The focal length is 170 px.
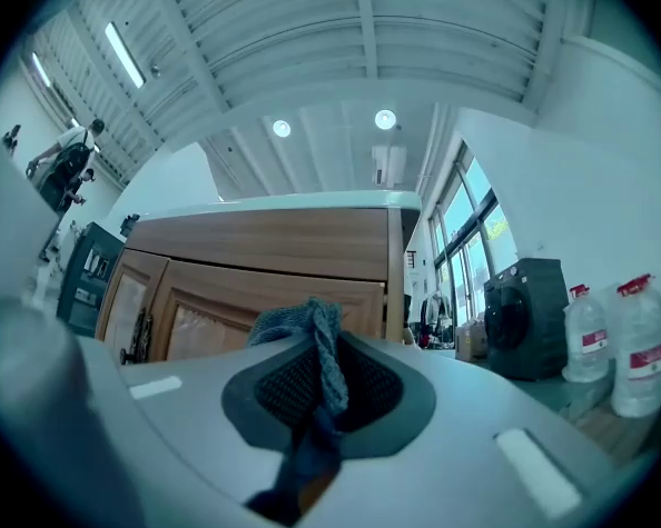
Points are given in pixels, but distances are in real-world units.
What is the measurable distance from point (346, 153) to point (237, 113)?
4619 mm

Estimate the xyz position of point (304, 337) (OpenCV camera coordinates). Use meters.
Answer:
(-0.016, 0.044, 0.097)

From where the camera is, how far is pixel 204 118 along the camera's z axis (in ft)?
5.196

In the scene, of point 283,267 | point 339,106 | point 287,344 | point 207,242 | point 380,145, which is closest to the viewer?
point 287,344

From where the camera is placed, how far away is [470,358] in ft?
5.293

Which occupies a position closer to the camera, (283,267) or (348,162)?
(283,267)

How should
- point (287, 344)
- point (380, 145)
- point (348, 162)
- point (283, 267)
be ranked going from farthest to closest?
point (348, 162), point (380, 145), point (283, 267), point (287, 344)

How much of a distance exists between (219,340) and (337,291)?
0.400 feet

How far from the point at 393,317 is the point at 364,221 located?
3.26 inches

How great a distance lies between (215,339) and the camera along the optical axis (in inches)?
5.44

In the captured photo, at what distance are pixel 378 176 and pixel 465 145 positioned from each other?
8.491ft

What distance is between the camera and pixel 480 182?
101.53 inches

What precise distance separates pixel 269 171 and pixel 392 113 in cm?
566.3

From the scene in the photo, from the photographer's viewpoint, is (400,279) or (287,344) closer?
(287,344)

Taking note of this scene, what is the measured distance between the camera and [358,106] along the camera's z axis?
3480 mm

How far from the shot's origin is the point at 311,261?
0.140 m

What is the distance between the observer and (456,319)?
135.39 inches

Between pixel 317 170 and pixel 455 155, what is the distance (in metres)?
4.941

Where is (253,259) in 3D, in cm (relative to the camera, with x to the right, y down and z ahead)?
(-7.2, -0.4, 14.9)

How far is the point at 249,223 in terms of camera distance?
0.160m

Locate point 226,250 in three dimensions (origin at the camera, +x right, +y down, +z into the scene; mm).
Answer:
(-107, -12, 157)

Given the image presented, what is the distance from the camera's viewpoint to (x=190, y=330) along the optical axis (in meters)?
0.144

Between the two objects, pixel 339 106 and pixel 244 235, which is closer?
pixel 244 235
